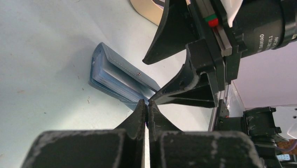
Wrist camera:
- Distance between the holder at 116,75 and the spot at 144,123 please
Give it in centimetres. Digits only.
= 9.1
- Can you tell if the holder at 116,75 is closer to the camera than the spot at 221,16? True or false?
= False.
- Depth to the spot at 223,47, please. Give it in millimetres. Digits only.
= 95
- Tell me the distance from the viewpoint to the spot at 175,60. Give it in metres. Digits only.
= 0.356
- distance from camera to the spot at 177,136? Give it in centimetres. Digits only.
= 3.3
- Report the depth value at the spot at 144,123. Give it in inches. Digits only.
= 3.6
